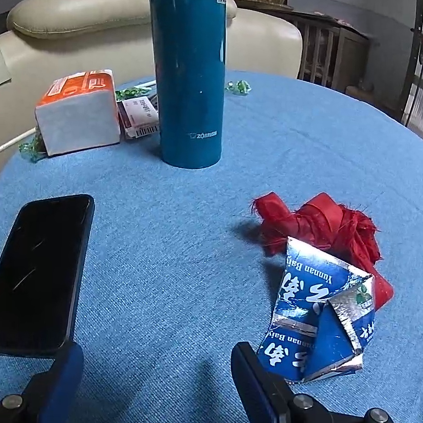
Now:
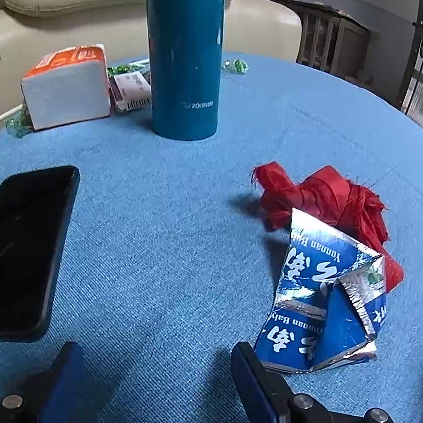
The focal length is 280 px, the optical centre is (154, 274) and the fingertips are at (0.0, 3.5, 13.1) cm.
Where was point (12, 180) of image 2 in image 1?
[30, 207]
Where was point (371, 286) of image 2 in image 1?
[359, 305]
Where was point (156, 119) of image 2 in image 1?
[163, 147]
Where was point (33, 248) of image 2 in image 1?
[55, 274]
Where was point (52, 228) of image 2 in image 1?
[71, 254]
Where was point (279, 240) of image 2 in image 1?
[277, 264]
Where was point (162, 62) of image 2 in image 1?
[168, 91]
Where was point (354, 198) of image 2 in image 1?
[347, 223]
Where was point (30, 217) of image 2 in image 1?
[50, 244]
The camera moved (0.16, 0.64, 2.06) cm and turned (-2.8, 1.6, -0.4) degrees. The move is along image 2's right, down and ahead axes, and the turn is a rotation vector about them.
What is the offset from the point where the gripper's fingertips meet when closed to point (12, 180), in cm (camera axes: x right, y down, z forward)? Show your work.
In image 1: (30, 207)
Lens distortion: too large to triangulate
Estimated depth ~ 20.4 cm
Right of the camera ~ -12.0 cm
Down from the camera ~ -7.9 cm
From the fingertips = (right, down, depth) - fingertips = (-12.0, -7.9, 20.4) - (0.0, 3.5, 13.1) = (-12.0, -11.4, 7.3) cm
Would closing now pinch that exact spot? no
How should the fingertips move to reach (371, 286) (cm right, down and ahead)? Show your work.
In image 1: (359, 305)
Lens distortion: too large to triangulate
Estimated depth ~ 11.8 cm
Right of the camera ~ 11.8 cm
Down from the camera ~ 0.6 cm
From the fingertips = (right, down, depth) - fingertips = (11.8, 0.6, 11.8) - (0.0, 3.5, 13.1) = (11.8, -2.9, -1.3) cm
Would closing now pinch that exact spot? no
